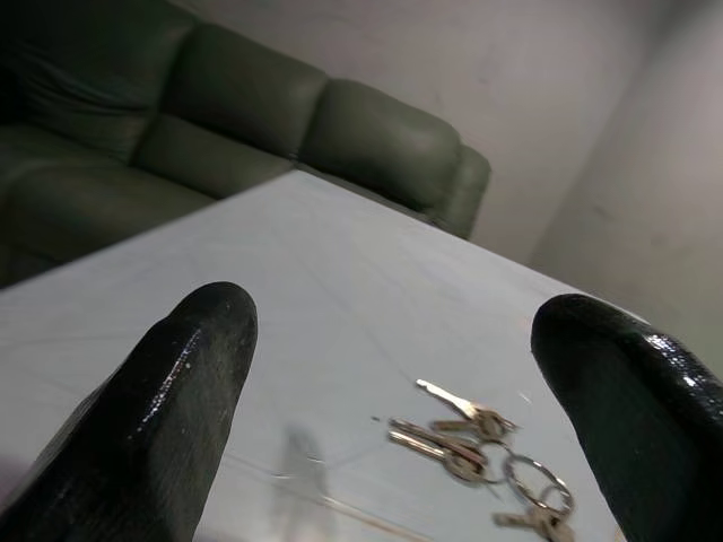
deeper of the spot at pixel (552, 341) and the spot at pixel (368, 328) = The spot at pixel (368, 328).
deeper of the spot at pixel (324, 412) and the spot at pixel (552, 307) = The spot at pixel (324, 412).
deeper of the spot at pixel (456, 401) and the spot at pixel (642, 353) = The spot at pixel (456, 401).
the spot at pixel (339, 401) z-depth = 265 mm.
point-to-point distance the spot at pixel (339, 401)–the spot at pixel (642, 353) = 213 mm.
